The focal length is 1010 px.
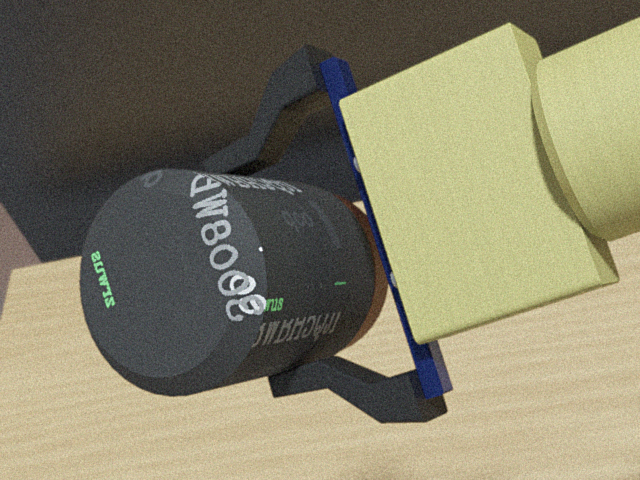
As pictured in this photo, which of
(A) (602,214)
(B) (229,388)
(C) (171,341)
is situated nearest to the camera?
(A) (602,214)

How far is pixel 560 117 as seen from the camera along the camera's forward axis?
0.798 ft

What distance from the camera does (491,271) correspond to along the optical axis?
0.864 feet

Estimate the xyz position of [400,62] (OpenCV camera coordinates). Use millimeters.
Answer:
(59, -129, 735)

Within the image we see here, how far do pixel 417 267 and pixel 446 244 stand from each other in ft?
0.034

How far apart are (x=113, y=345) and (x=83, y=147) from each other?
532 mm

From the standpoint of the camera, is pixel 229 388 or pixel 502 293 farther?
pixel 229 388

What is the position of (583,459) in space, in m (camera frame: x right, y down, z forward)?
(0.150, 0.125, 0.575)

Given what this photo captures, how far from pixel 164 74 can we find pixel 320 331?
476mm

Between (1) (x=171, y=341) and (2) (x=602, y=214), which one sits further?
(1) (x=171, y=341)

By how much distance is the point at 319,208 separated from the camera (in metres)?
0.307

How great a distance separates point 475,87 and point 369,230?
8.3cm

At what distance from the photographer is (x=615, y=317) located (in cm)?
63.3

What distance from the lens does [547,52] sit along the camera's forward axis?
2.405 ft

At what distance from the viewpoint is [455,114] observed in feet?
0.878

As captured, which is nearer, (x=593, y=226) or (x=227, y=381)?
(x=593, y=226)

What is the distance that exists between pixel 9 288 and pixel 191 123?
19.1 cm

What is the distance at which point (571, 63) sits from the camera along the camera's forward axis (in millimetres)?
249

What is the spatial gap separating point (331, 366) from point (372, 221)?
43 mm

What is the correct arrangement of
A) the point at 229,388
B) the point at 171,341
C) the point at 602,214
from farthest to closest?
the point at 229,388 > the point at 171,341 > the point at 602,214

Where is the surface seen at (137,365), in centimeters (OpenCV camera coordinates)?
(-4.9, 3.4, 27.3)

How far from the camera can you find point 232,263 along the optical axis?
259 millimetres

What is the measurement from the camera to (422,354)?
0.923 ft
